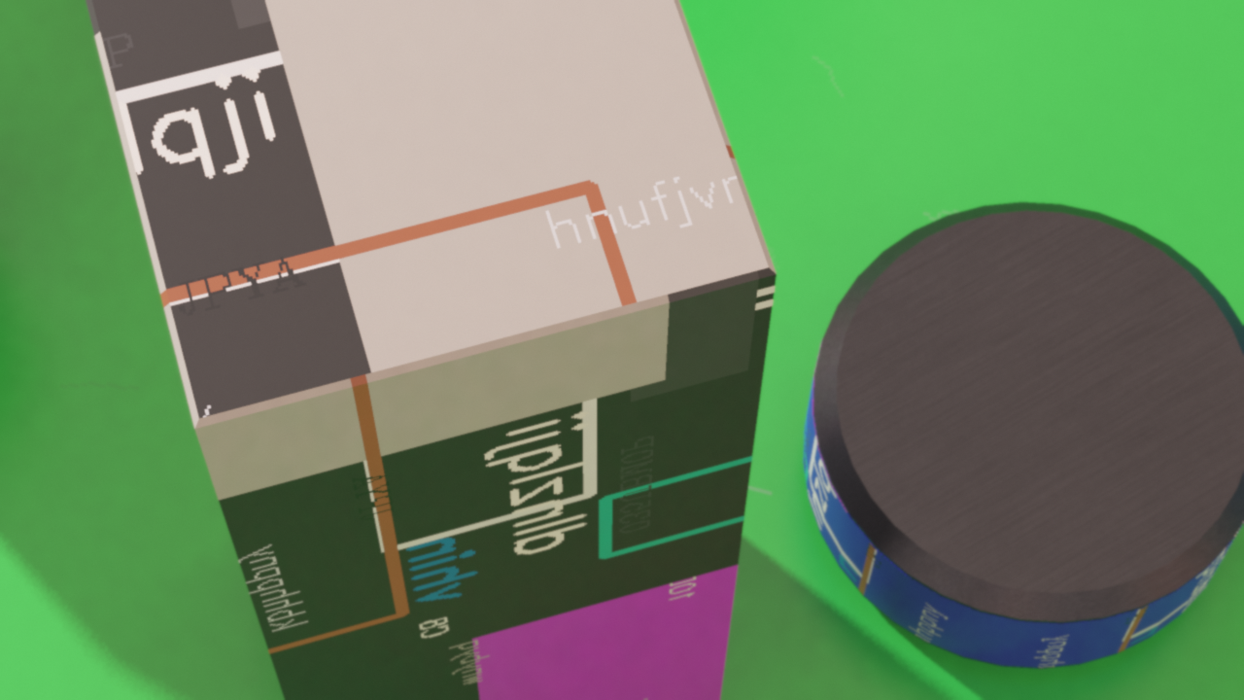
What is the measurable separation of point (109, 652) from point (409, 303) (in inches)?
8.54

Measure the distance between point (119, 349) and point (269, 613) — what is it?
0.177 metres

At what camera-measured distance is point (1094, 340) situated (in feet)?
1.722

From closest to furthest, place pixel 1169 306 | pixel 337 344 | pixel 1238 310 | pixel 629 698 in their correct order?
pixel 337 344
pixel 629 698
pixel 1169 306
pixel 1238 310

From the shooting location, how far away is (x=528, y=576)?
412mm

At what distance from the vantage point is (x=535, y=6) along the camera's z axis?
35.7cm

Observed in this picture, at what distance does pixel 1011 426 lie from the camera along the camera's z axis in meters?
0.518

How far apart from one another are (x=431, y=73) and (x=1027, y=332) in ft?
0.661

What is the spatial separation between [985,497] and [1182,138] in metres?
0.112

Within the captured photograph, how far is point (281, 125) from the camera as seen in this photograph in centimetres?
35.0

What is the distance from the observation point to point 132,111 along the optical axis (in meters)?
0.351

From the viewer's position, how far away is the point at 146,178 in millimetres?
347

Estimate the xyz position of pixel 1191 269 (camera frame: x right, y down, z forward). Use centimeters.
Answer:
(10.8, -1.5, 53.3)

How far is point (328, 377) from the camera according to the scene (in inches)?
13.22

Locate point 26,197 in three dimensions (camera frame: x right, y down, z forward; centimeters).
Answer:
(-12.1, -3.1, 57.5)

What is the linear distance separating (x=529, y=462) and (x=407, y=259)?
0.043 m

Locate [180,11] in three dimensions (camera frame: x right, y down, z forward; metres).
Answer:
(-0.056, -0.043, 0.357)

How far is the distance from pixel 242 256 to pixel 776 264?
24.0 centimetres

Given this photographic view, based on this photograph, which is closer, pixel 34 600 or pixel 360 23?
pixel 360 23

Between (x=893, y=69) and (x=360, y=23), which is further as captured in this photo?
(x=893, y=69)

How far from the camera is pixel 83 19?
1.944 feet

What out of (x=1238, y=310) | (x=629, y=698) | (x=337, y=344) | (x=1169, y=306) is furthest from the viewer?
(x=1238, y=310)

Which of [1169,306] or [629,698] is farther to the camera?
[1169,306]
